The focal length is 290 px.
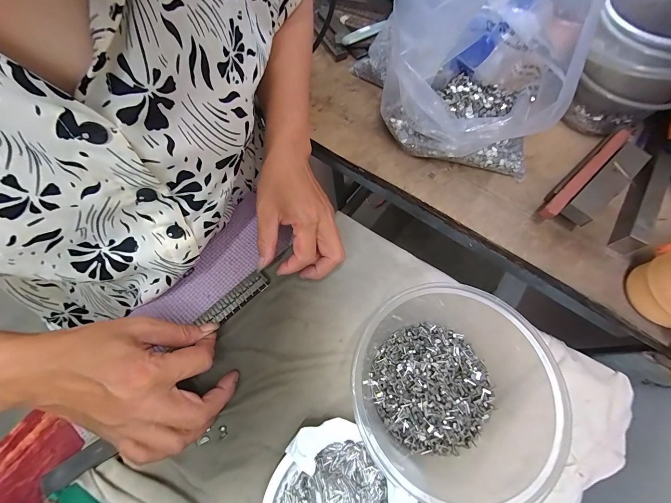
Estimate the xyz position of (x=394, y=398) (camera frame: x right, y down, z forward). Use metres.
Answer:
(0.051, 0.127, 0.246)

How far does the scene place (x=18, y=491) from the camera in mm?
233

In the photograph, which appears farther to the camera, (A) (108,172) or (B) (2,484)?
(B) (2,484)

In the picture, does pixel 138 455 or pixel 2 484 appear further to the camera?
pixel 2 484

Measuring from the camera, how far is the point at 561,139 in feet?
1.118

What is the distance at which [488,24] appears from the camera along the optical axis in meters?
0.257

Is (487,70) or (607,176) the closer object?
(607,176)

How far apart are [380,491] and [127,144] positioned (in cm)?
30.4

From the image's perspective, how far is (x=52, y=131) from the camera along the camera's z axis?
149mm

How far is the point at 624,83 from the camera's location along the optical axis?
0.271 m

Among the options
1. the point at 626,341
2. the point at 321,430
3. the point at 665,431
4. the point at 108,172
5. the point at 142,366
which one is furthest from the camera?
the point at 626,341

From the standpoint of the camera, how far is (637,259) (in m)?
0.275

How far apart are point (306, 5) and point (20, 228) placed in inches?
12.23

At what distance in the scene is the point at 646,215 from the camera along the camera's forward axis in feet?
0.870

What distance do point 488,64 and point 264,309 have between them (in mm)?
359

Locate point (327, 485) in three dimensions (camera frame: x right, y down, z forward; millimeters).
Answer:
(-7, 189, 230)

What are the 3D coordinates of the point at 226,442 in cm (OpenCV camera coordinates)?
(-9.0, 15.8, 23.6)

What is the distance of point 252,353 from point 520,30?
38.1 centimetres

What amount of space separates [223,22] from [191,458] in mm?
315

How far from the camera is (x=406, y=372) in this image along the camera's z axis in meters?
0.250

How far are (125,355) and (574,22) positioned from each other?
0.490 metres

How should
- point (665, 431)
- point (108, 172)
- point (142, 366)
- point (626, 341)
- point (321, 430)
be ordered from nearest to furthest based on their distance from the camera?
point (108, 172)
point (142, 366)
point (321, 430)
point (665, 431)
point (626, 341)

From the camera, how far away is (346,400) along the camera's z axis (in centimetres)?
24.9
